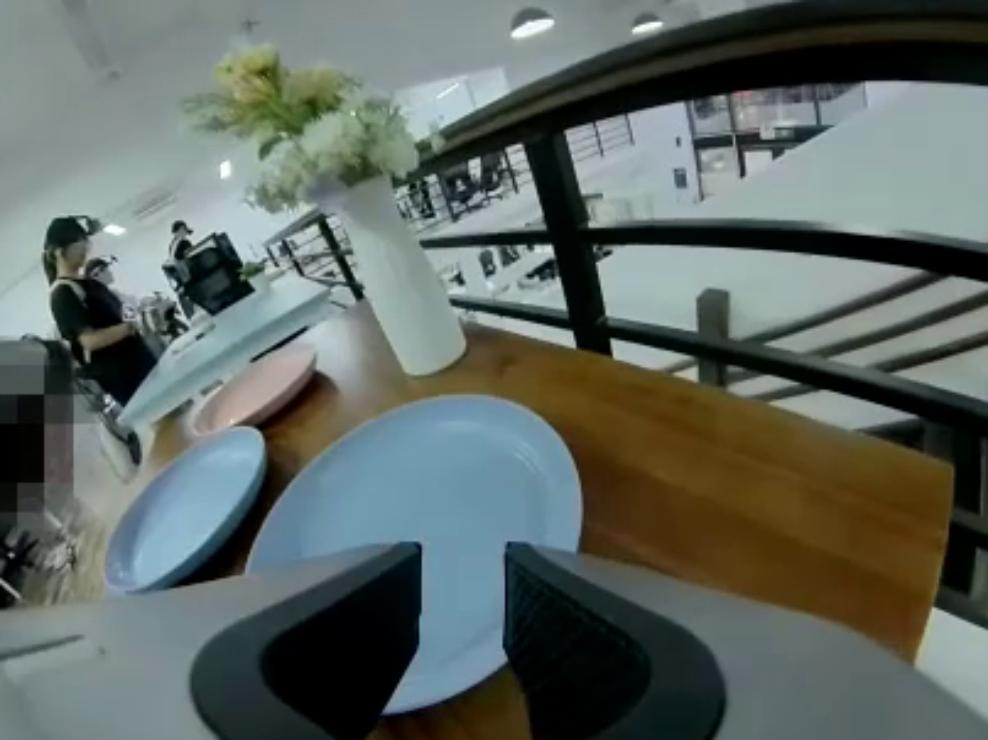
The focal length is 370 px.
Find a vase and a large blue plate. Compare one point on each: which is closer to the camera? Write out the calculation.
Vase: at (405, 295), depth ≈ 42.0 cm
Large blue plate: at (462, 479), depth ≈ 26.3 cm
Comparison: 26.3 < 42.0
Closer: large blue plate
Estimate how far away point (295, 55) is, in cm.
312.6
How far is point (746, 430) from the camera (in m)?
0.22
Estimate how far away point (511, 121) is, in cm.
47.9
